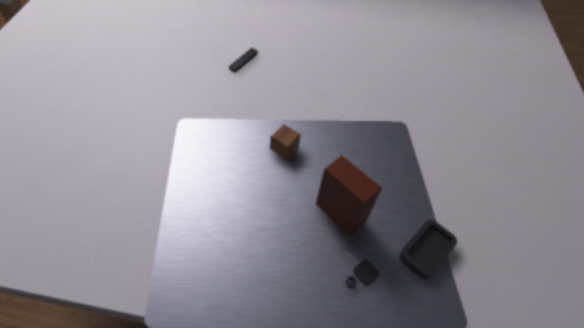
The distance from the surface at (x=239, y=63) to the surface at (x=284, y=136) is 9 inches.
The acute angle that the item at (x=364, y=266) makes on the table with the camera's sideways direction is 49°.
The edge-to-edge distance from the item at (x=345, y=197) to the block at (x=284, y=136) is 3 inches.
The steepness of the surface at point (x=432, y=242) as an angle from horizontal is 0°.
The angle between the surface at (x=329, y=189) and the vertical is 0°.
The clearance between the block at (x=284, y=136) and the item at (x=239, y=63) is 7 inches.
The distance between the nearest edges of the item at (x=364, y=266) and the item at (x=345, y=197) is 1 inch.
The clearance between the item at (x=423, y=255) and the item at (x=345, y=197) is 2 inches.
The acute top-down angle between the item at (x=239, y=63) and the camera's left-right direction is 55°.
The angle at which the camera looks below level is 55°.
